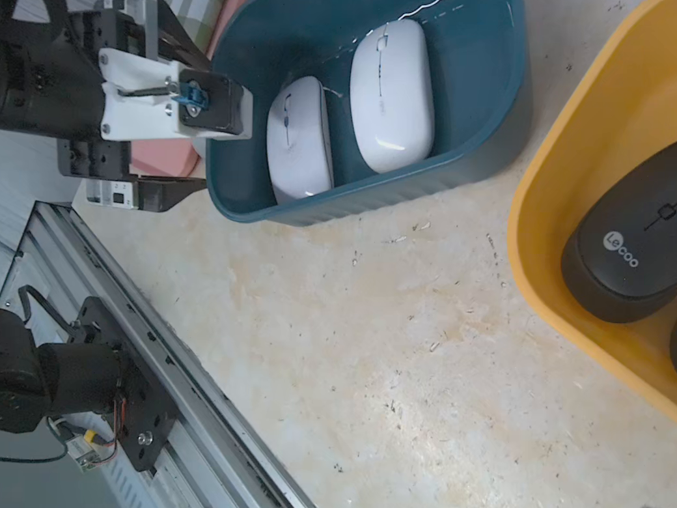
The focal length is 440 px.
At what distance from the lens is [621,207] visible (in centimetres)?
19.3

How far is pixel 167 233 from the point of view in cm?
49.4

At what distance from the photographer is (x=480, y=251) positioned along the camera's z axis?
0.270 meters

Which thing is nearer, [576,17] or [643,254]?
[643,254]

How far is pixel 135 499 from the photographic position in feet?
1.483

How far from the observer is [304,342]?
0.355 meters

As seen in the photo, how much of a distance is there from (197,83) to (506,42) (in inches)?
7.62

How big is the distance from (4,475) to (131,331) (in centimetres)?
29.2

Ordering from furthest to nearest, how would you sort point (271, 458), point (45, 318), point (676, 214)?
point (45, 318), point (271, 458), point (676, 214)

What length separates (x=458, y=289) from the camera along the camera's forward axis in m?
0.276

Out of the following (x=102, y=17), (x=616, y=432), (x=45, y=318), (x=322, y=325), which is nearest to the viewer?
(x=616, y=432)

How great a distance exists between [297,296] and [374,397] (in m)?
0.103

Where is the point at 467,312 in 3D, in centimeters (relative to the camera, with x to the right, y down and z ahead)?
(8.5, 3.5, 27.0)

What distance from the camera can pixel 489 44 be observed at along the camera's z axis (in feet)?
0.936

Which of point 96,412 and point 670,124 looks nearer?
point 670,124

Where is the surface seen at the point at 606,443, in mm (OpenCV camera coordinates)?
(143, 95, 208)

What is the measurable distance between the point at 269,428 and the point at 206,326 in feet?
0.376

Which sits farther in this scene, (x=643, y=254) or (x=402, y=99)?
(x=402, y=99)

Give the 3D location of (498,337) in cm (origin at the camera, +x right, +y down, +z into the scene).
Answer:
(9.9, 4.8, 25.5)

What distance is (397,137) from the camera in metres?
0.292

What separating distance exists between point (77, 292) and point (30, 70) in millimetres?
373

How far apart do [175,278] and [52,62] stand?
9.28 inches

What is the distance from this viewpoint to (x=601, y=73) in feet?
0.593
